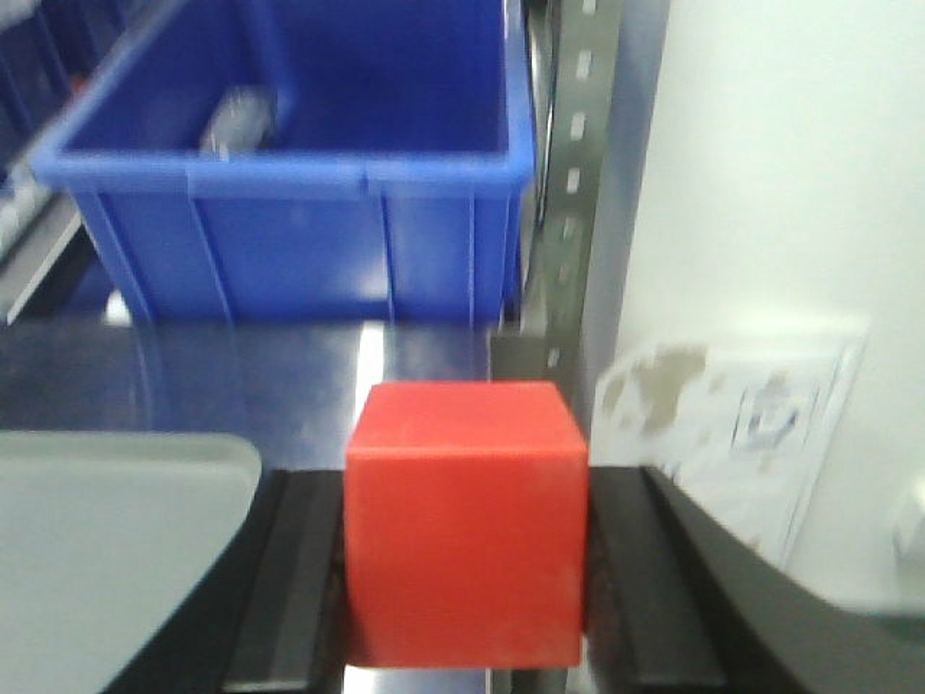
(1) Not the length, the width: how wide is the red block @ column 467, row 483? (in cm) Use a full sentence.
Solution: To fit around the red block @ column 467, row 483, the fingers should spread 3.3 cm.
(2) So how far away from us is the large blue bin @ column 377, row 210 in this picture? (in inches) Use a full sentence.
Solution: The large blue bin @ column 377, row 210 has a depth from the camera of 19.8 in.
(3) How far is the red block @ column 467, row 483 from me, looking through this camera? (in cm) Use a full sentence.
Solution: The red block @ column 467, row 483 has a depth from the camera of 9.8 cm.
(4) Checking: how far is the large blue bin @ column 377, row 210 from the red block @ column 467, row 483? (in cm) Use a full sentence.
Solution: Measured in 3D, the distance from the large blue bin @ column 377, row 210 to the red block @ column 467, row 483 is 42.1 cm.
